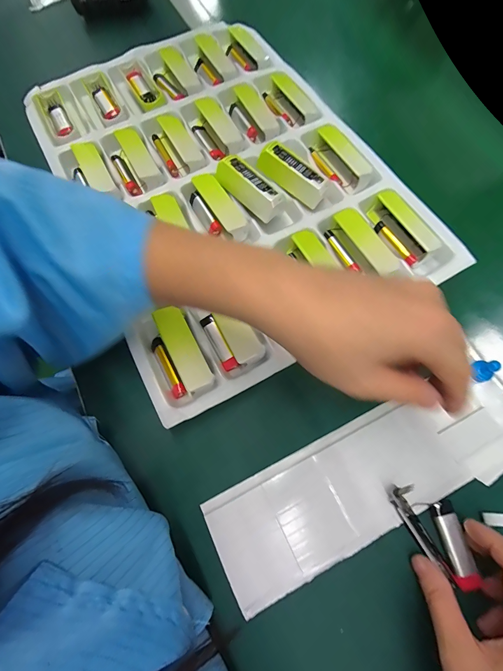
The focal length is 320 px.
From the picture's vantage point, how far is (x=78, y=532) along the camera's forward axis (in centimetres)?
16.3

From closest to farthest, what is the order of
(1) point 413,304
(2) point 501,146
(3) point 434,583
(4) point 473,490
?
1. (1) point 413,304
2. (3) point 434,583
3. (4) point 473,490
4. (2) point 501,146

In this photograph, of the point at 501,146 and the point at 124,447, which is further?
the point at 501,146

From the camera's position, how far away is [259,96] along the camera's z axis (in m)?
0.392

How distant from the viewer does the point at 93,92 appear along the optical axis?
395mm

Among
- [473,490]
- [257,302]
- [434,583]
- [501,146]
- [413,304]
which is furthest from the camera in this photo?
[501,146]

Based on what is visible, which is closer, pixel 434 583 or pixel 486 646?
pixel 486 646

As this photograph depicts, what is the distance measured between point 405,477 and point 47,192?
1.017 ft

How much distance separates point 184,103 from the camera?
0.385 metres

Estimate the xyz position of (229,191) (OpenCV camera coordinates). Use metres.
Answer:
(-0.023, -0.150, 0.331)

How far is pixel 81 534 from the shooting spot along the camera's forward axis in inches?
6.46

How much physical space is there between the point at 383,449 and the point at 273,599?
5.35 inches

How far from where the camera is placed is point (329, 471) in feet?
0.843

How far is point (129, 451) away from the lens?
10.30 inches

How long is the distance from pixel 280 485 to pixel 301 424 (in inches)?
2.01

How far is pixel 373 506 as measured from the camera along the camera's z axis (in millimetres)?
245

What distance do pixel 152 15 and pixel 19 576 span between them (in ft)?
2.240

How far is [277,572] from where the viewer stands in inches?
9.24

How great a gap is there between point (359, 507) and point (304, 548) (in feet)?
0.169

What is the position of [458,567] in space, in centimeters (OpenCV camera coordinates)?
(14.8, 16.6, 22.8)

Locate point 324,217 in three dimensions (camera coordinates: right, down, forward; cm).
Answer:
(7.4, -11.8, 32.1)

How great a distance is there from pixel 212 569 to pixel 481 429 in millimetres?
242
